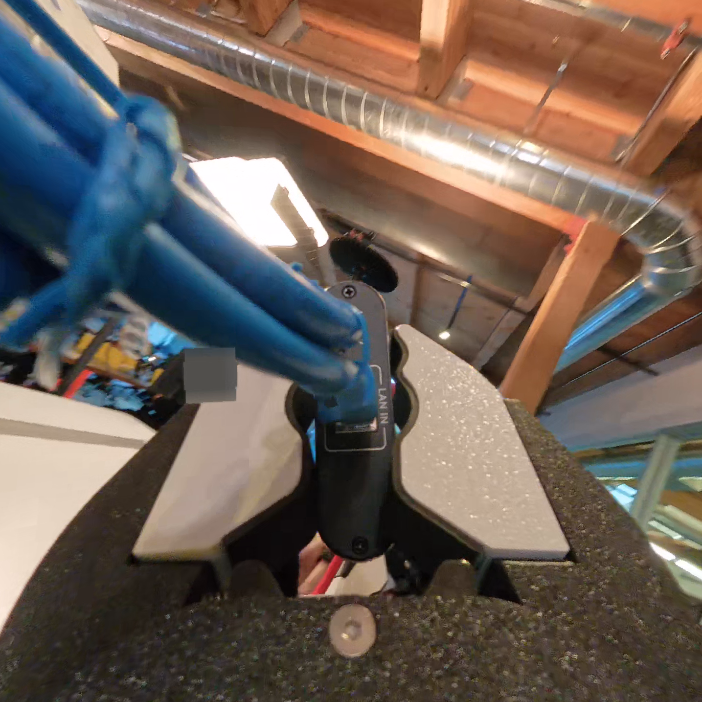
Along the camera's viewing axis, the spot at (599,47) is 2056 mm out.
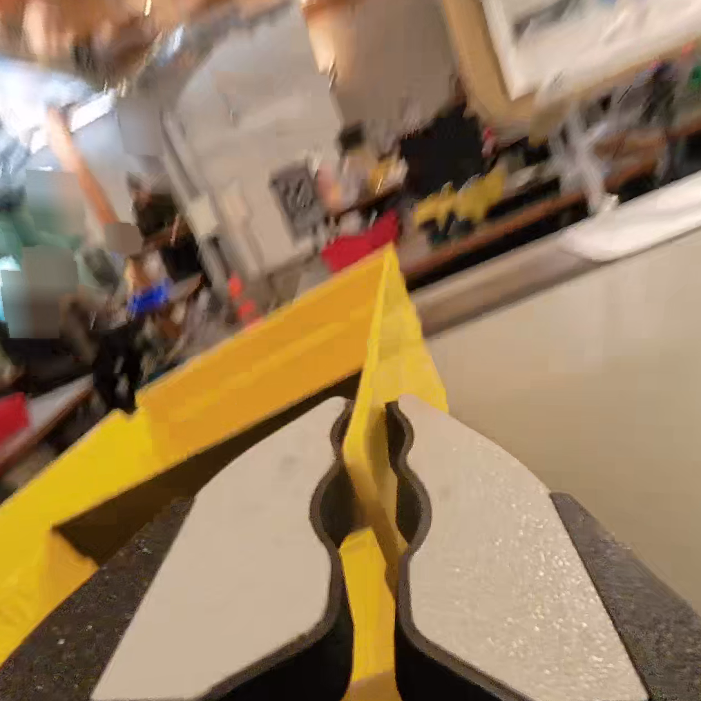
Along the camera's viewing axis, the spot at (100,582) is 75 mm out.
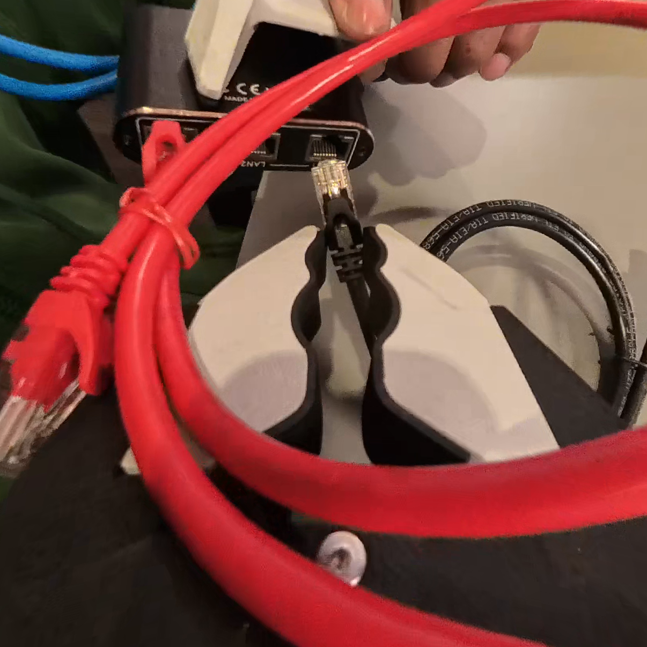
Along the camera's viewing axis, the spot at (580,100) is 258 mm out.
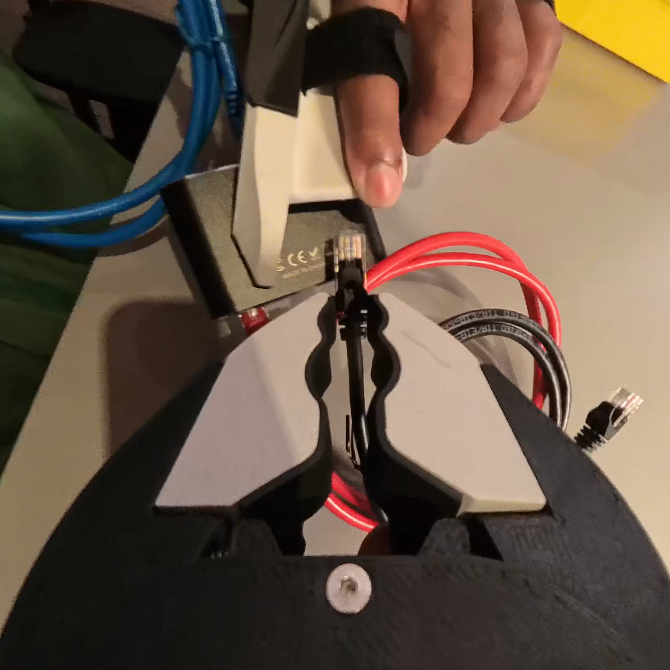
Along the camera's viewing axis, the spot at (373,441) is 77 mm out.
